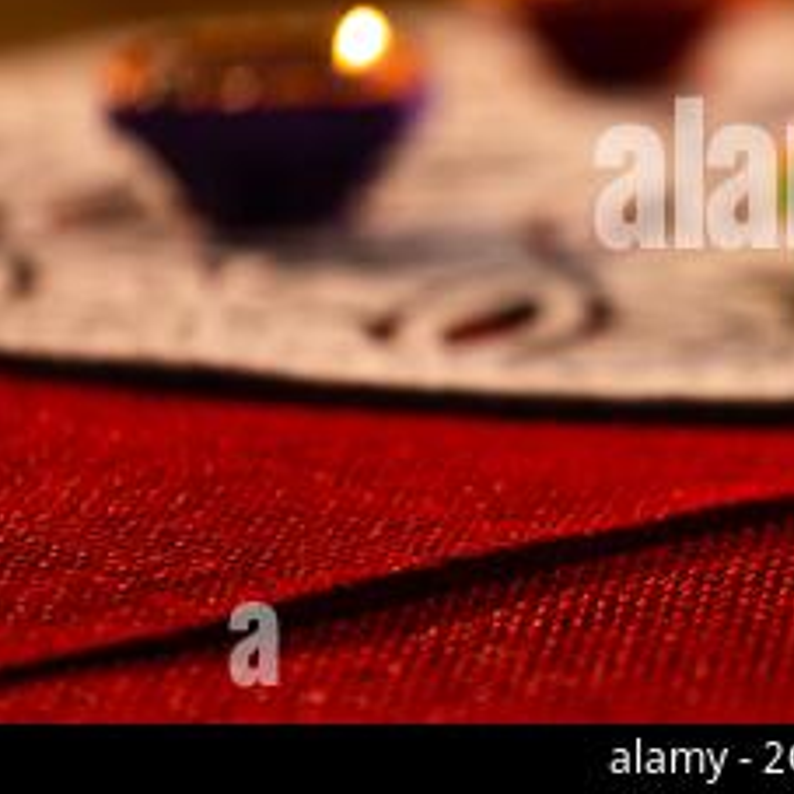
<question>How far from the camera would you say the blue decorated diya at 267,110 is, in centimetres? Return JSON.</question>
<answer>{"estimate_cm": 91.3}</answer>
<question>What is the maximum extent of the blue decorated diya at 267,110, in centimetres? Return JSON.</question>
<answer>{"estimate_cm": 6.4}</answer>
